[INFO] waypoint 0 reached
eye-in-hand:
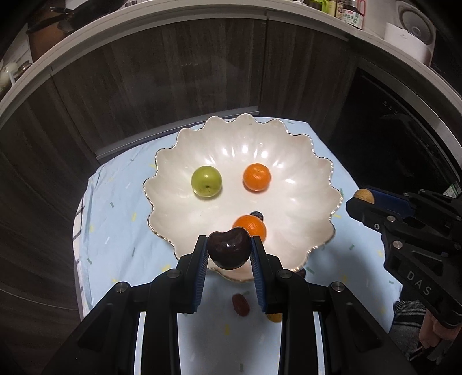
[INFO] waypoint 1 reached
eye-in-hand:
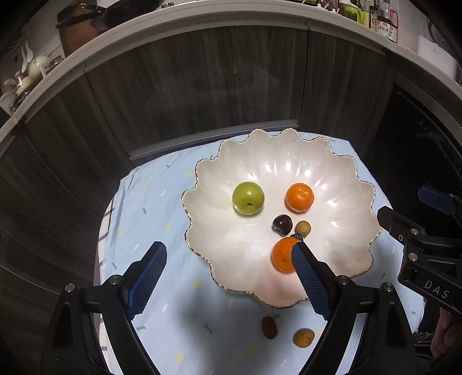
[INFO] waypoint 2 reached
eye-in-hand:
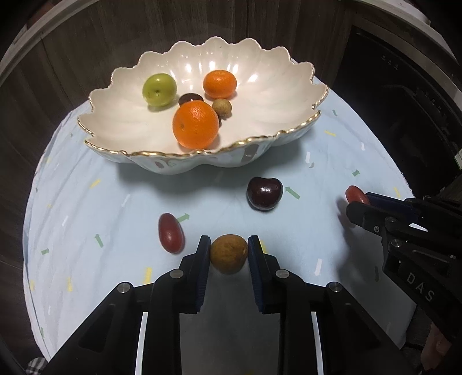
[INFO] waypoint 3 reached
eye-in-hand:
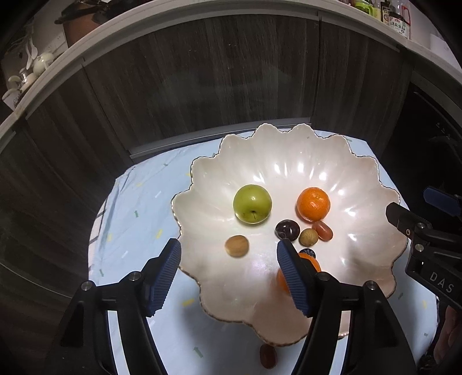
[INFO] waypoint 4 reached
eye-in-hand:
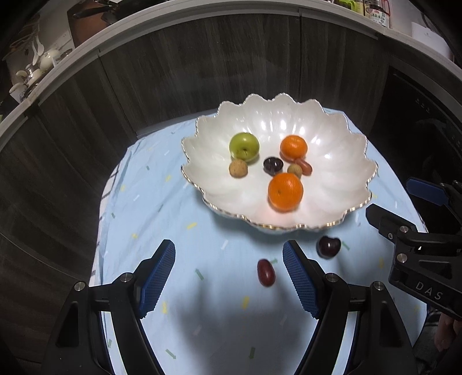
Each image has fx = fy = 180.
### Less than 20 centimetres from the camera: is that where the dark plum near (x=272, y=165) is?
No

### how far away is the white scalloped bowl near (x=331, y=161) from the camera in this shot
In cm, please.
Approximately 26.4 centimetres

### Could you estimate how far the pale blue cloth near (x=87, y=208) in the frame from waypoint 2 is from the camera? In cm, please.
Approximately 14.9 centimetres

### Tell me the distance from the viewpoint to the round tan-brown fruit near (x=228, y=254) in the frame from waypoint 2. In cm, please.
Approximately 10.9 centimetres

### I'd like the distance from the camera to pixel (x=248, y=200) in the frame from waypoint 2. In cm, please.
Approximately 15.6 centimetres

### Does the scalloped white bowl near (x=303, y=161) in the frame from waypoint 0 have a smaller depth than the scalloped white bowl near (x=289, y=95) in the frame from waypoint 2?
No

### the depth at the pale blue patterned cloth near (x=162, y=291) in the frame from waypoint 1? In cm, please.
Approximately 21.9 centimetres

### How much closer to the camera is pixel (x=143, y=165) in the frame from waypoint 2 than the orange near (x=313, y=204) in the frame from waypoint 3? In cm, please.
8.7 centimetres

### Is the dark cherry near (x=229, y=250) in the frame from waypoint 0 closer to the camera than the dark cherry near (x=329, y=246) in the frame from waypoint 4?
Yes

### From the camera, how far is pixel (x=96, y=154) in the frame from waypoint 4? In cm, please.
Approximately 56.2 centimetres

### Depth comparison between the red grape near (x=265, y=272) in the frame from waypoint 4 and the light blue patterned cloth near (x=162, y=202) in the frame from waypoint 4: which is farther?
The light blue patterned cloth

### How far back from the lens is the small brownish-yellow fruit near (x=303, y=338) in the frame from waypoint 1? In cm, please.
Approximately 15.2 centimetres

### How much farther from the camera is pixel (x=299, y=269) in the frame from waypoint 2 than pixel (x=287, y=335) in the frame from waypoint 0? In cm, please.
8.4 centimetres

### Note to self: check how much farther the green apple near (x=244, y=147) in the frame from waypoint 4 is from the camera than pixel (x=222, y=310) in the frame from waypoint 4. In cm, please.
Approximately 9.0 centimetres

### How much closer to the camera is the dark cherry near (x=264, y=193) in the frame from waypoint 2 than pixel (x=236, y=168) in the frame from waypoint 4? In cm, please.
12.3 centimetres

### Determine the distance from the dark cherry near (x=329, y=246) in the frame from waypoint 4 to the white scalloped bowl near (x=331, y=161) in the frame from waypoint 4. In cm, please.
Approximately 15.7 centimetres

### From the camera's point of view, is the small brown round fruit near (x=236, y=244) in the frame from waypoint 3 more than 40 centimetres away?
No

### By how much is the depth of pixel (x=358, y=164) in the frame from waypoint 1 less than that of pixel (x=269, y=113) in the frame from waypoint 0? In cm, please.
27.8 centimetres

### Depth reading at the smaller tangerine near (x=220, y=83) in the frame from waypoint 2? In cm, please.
Approximately 19.2 centimetres

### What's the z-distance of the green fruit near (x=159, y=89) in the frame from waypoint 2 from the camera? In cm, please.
Approximately 18.4 centimetres

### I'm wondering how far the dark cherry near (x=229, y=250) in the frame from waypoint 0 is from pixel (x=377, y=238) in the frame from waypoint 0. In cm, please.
Approximately 31.0 centimetres

